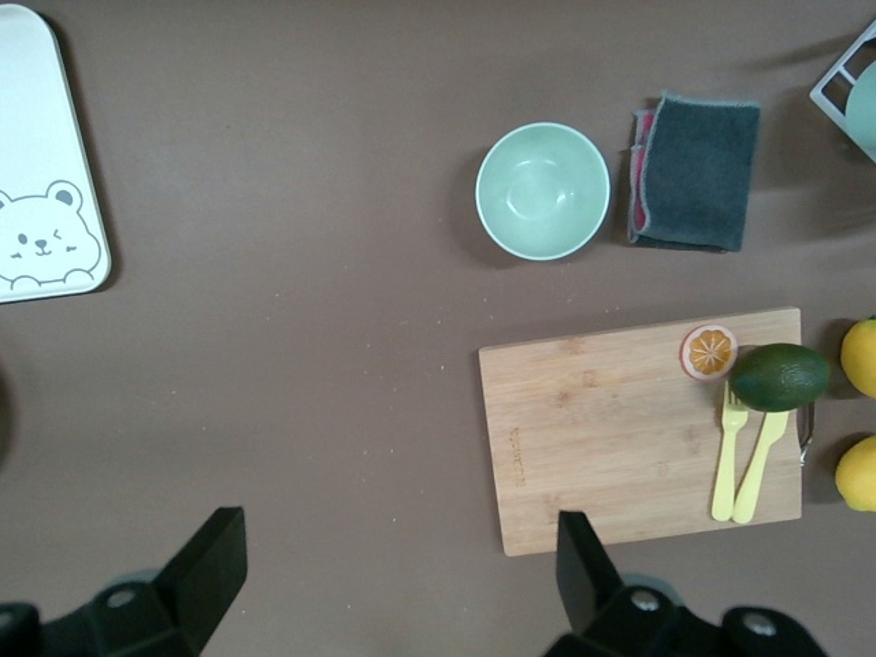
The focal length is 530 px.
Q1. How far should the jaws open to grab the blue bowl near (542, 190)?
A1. That'd be about 120 millimetres.

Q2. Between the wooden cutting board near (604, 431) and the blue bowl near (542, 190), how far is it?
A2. It comes to 256 millimetres.

